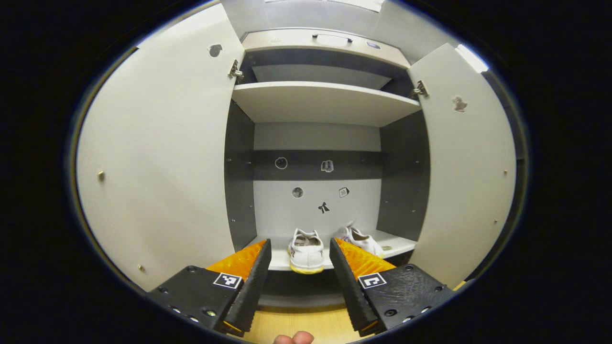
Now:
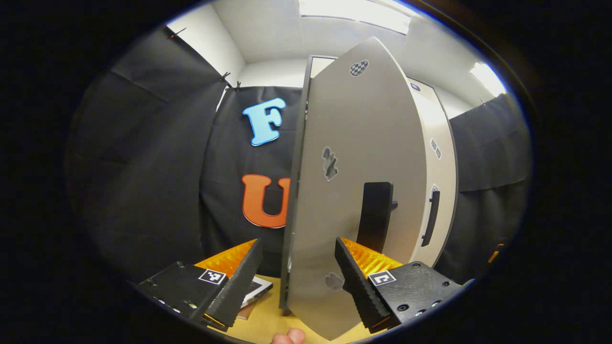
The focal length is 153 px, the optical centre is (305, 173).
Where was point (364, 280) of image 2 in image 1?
on the gripper
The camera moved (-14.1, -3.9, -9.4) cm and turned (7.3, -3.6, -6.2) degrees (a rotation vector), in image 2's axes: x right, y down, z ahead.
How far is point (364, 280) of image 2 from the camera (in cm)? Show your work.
In image 1: it moves with the camera, so can't triangulate
Depth ≈ 6.9 cm
